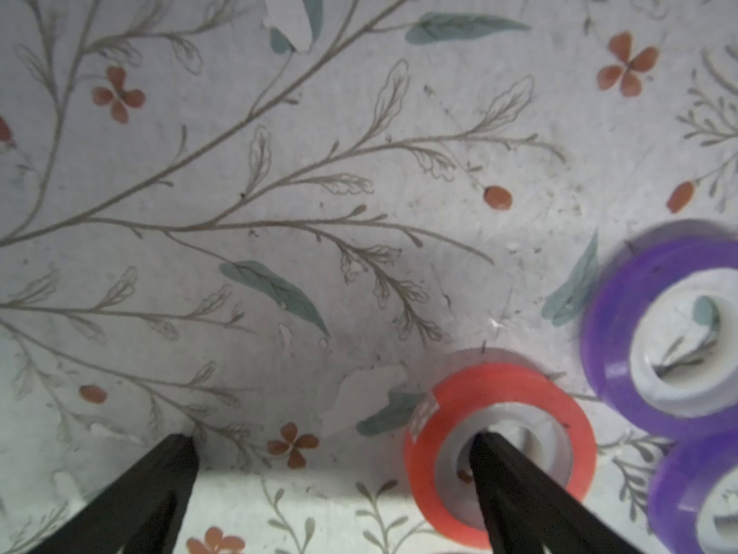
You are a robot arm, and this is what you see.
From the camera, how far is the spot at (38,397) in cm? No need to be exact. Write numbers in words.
Nine centimetres.
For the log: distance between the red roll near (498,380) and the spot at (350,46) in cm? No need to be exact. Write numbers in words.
Nine centimetres.
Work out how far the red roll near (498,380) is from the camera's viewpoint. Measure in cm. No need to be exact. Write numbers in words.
Nine centimetres.
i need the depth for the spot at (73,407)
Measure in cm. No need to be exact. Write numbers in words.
Nine centimetres.
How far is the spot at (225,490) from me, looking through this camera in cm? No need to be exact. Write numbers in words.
Ten centimetres.
